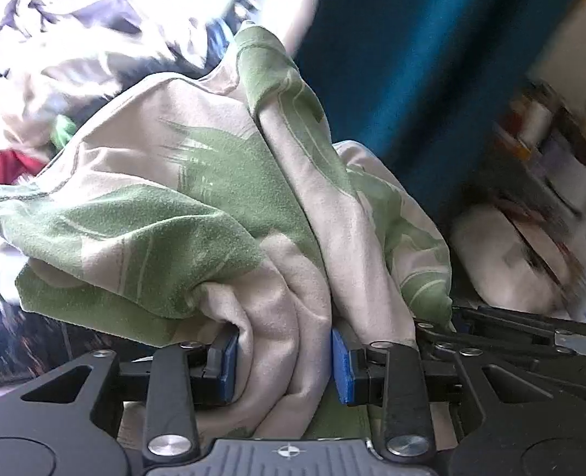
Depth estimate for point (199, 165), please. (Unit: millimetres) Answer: In camera coordinates, point (199, 165) has a depth of 152 mm.
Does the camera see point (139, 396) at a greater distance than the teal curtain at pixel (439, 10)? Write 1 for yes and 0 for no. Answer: 0
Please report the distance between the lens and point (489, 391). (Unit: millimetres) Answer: Looking through the camera, point (489, 391) is about 73 mm away.
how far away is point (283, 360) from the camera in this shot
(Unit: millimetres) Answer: The depth at point (283, 360) is 119 mm.
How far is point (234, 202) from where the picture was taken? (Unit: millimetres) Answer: From the viewpoint of this photo, point (234, 202) is 144 mm away.
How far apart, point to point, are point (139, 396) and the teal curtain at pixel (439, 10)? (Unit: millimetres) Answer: distance from point (139, 396) to the teal curtain at pixel (439, 10) is roughly 411 mm
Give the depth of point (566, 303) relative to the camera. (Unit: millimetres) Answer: The z-distance from the camera to point (566, 303) is 674 mm.
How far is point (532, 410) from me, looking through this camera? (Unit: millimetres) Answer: Point (532, 410) is at a depth of 63 mm.
